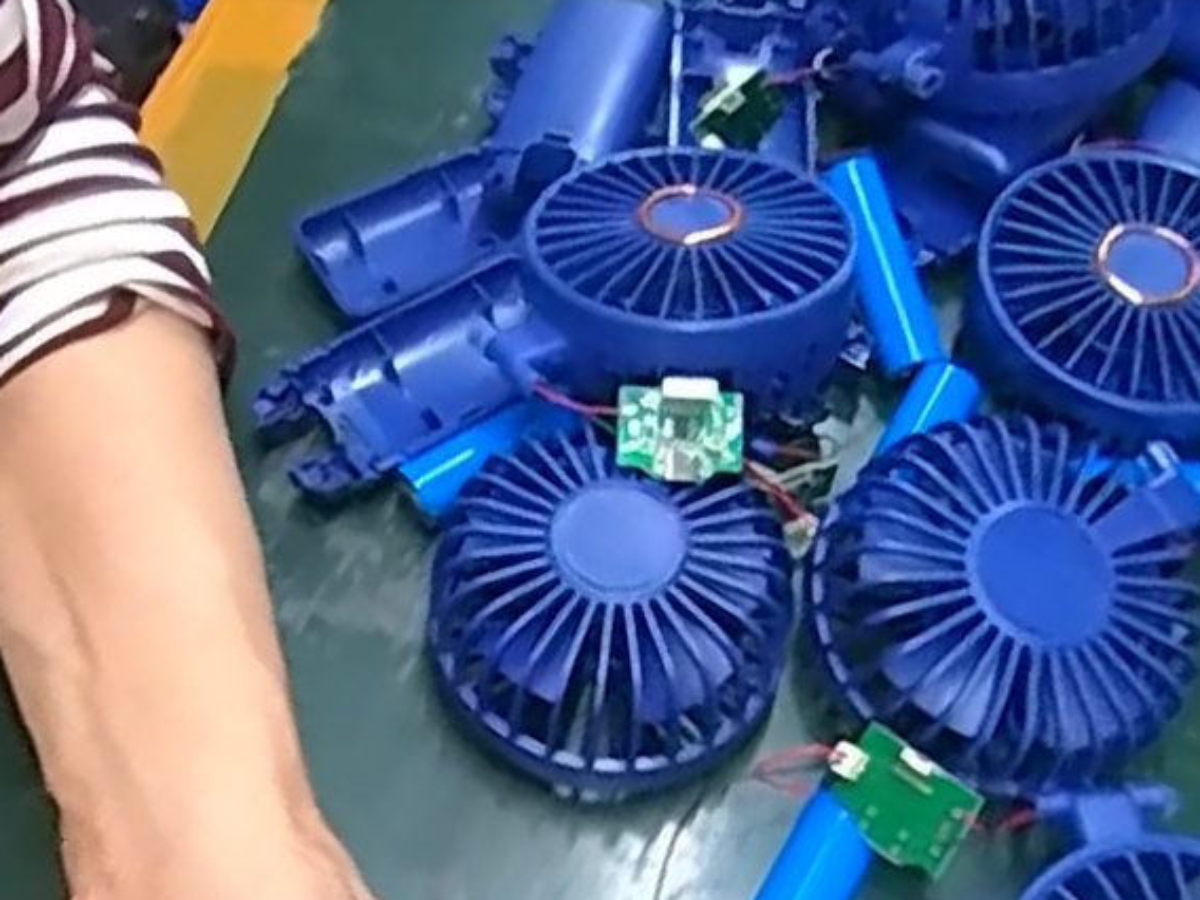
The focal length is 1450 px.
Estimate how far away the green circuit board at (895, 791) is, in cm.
31.8
